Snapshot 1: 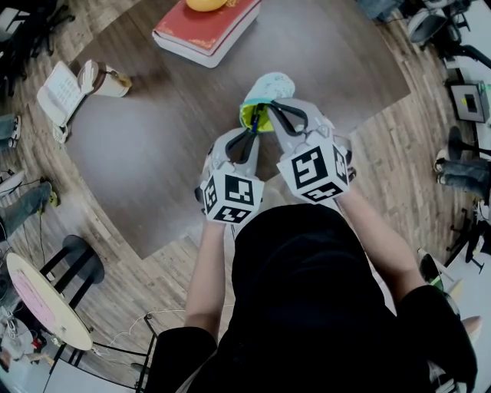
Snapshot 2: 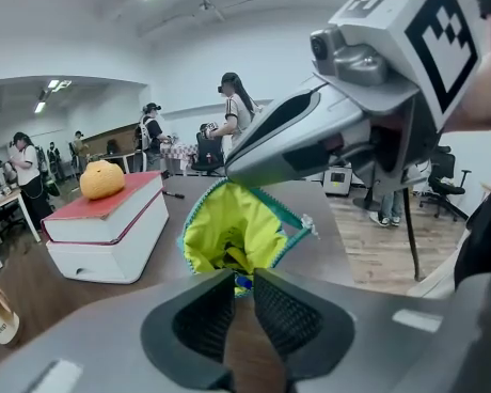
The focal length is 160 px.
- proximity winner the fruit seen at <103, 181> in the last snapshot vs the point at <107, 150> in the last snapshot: The fruit seen at <103, 181> in the last snapshot
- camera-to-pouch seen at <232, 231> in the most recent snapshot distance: 150 millimeters
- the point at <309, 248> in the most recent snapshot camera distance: 311 millimeters
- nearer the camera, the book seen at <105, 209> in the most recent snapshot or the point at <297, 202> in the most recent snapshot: The book seen at <105, 209> in the most recent snapshot
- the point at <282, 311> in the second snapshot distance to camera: 79 millimeters
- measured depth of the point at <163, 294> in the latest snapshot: 67 millimeters
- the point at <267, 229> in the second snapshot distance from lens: 143 millimeters
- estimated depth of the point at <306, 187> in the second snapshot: 636 millimeters
